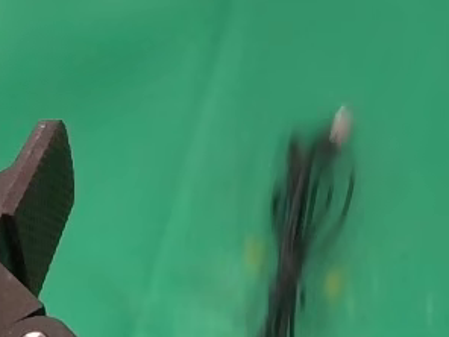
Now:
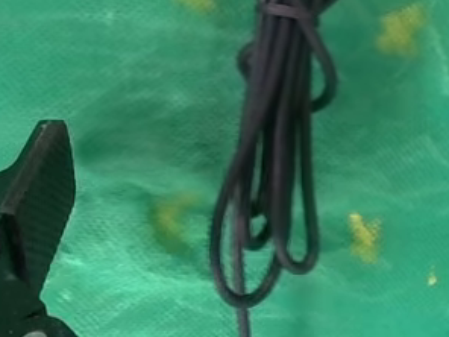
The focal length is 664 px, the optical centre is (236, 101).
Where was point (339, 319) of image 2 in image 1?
out of view
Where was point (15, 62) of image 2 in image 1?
[193, 255]
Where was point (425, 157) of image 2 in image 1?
[353, 322]
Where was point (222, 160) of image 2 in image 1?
[266, 309]
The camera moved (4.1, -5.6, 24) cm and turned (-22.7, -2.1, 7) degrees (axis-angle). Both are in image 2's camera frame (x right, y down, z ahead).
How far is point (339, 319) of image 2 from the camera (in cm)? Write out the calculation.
Same point in image 1: out of view, so can't triangulate
Depth ≈ 18.4 cm
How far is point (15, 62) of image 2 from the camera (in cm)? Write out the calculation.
Same point in image 1: (193, 255)
Lens distortion: small
Without the rotation = (193, 255) rotated by (22.7, 2.1, -7) degrees = (221, -9)
Parallax in x = 221 - 15 = 206 px
Pixels from centre = 221 - 236 = -15 px
Depth = (focal length * move right - pixels from centre * move ahead) / parallax = (664 * 4.1 - (-15) * 24) / 206 = (2722.4 - (-360)) / 206 = 3082.4 / 206 = 15.0 cm
